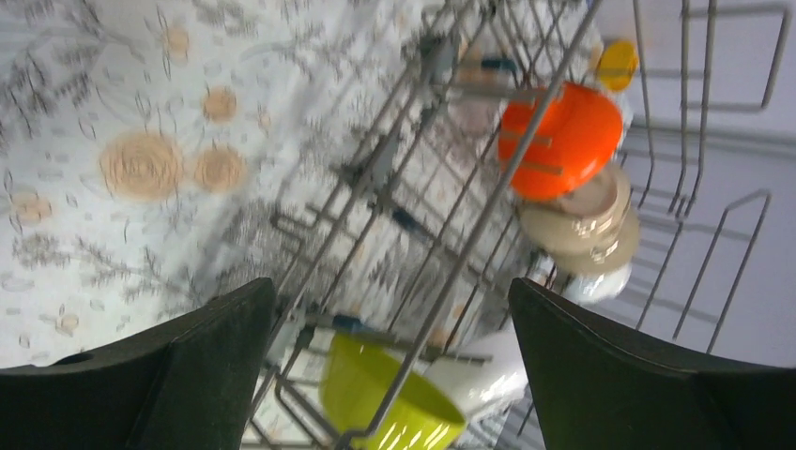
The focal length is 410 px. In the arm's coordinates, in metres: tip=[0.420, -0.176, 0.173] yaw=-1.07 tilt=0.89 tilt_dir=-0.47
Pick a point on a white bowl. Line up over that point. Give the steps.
White bowl: at (484, 386)
Spot straight below the gripper: (214, 187)
Error right in the picture ≈ 0.153 m
Error up in the picture ≈ -0.192 m
Picture right, in the arm's axes = (cos(yaw), sin(yaw)) = (cos(-1.07), sin(-1.07)) = (0.480, -0.877)
Picture up, in the arm's axes = (-sin(yaw), cos(yaw)) = (0.877, 0.480)
Move = error right × picture right + error up × picture up = 0.153 × (0.480, -0.877) + (-0.192) × (0.877, 0.480) = (-0.095, -0.226) m
New position = tip + move = (0.420, -0.176) + (-0.095, -0.226) = (0.325, -0.402) m
Distance to move = √((-0.095)² + (-0.226)²) = 0.245 m
Lined up already (within 0.02 m)? 0.245 ≥ 0.02, so no
